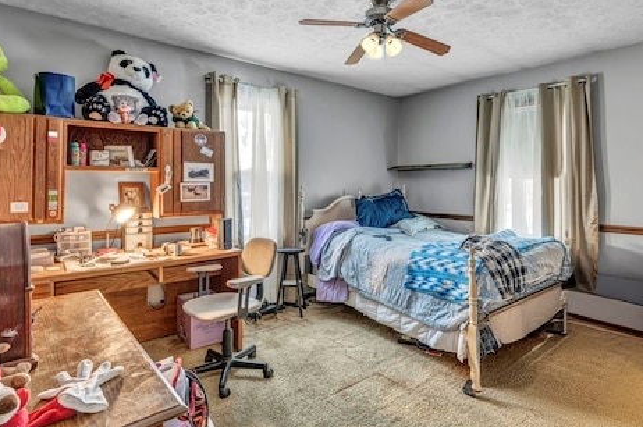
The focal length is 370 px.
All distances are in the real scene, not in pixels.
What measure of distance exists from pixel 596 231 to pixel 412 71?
2.51 m

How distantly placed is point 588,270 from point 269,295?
10.6 ft

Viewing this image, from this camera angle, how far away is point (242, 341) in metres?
3.16

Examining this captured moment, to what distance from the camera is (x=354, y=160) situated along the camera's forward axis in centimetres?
487

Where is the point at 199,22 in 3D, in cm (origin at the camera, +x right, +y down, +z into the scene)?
(-93, -150, 296)

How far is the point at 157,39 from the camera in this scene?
338cm

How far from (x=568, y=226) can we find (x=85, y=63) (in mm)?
4499

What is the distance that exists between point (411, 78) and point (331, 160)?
139 cm

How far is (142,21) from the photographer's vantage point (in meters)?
2.99

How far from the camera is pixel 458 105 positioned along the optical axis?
450 cm

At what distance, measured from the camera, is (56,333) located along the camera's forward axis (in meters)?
1.43

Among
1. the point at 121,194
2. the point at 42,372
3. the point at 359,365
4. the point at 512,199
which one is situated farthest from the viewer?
the point at 512,199

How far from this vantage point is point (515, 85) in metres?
3.87

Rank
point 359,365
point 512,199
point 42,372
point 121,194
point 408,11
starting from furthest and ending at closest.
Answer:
1. point 512,199
2. point 121,194
3. point 359,365
4. point 408,11
5. point 42,372

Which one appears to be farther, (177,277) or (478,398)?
(177,277)

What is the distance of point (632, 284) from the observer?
3087 millimetres

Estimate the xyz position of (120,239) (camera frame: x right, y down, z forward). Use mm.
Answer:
(-1623, 207, 3268)

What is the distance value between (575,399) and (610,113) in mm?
2625

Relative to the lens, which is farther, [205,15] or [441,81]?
[441,81]

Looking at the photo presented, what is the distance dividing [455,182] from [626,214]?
190cm

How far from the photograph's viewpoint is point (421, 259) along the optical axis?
2819mm

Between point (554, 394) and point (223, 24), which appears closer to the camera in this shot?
point (554, 394)

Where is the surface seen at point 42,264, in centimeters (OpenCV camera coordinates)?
(-180, 33, 267)
